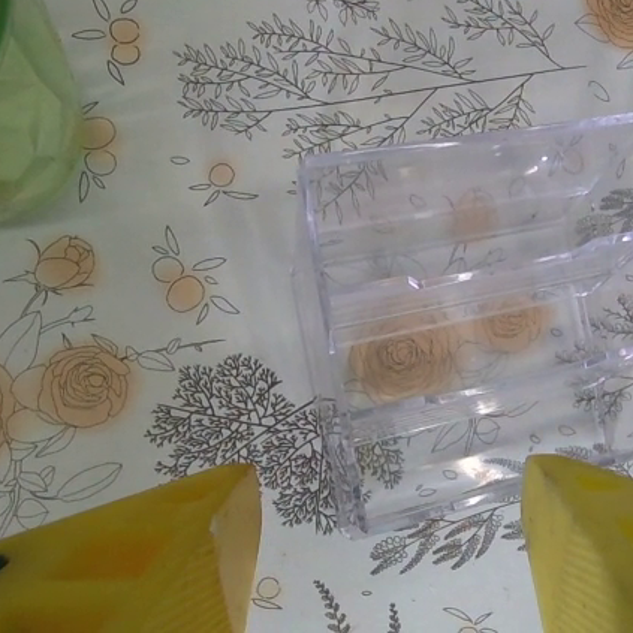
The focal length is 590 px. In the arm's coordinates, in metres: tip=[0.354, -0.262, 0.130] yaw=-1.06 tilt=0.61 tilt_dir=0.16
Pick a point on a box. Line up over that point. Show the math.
Box: pixel (481, 319)
Where the gripper would land: (315, 412)
Error right in the image ≈ 0.062 m
Error up in the image ≈ 0.032 m
Image right, in the arm's axes = (cos(yaw), sin(yaw)) = (cos(-1.06), sin(-1.06)) = (0.489, -0.872)
Image up, in the arm's axes = (-sin(yaw), cos(yaw)) = (0.872, 0.489)
Move = error right · image right + error up · image up = 0.062 · (0.489, -0.872) + 0.032 · (0.872, 0.489) = (0.058, -0.038) m
New position = tip + move = (0.354, -0.262) + (0.058, -0.038) = (0.412, -0.300) m
Distance to move = √(0.058² + (-0.038)²) = 0.069 m
Lined up already (within 0.02 m)? 0.069 ≥ 0.02, so no
